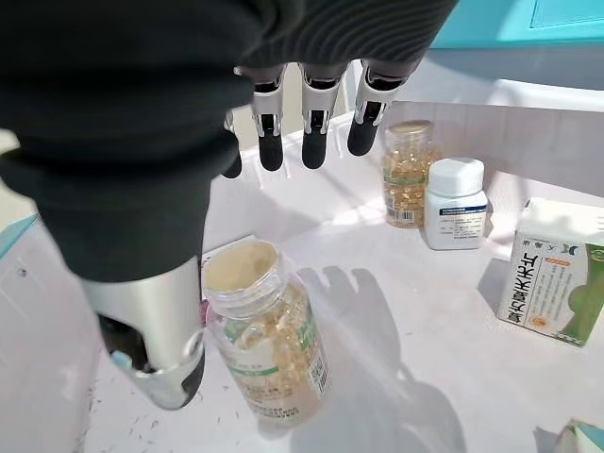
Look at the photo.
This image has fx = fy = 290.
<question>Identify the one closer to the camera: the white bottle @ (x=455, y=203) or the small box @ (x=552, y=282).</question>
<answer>the small box</answer>
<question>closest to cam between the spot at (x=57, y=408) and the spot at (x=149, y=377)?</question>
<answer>the spot at (x=149, y=377)</answer>
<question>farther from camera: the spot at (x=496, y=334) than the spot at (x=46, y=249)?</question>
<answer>no</answer>
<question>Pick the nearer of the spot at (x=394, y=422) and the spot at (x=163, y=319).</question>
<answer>the spot at (x=163, y=319)</answer>
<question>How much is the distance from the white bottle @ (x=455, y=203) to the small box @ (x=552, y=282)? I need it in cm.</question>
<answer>8.9 cm</answer>
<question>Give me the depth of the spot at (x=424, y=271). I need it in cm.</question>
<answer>23.5 cm</answer>
